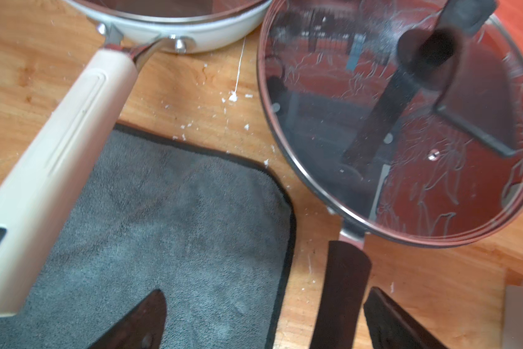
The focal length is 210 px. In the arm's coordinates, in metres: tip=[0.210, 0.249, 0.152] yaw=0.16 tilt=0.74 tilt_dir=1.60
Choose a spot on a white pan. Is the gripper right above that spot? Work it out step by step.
White pan: pixel (221, 35)
Spot straight below the gripper: (253, 266)
Error right in the picture ~ -0.044 m
Error up in the picture ~ 0.227 m
Picture right, in the arm's axes = (cos(yaw), sin(yaw)) = (cos(0.16), sin(0.16)) = (0.987, 0.159)
Picture up, in the arm's axes = (-sin(yaw), cos(yaw)) = (-0.159, 0.987)
Move = error right * picture right + error up * picture up = -0.044 * (0.987, 0.159) + 0.227 * (-0.159, 0.987) = (-0.080, 0.217) m
Goal = tip + move = (0.210, 0.249) + (-0.080, 0.217) = (0.130, 0.466) m
Length of the move = sqrt((-0.080)**2 + 0.217**2) = 0.231 m
Lined up (within 0.02 m)? 0.231 >= 0.02, so no
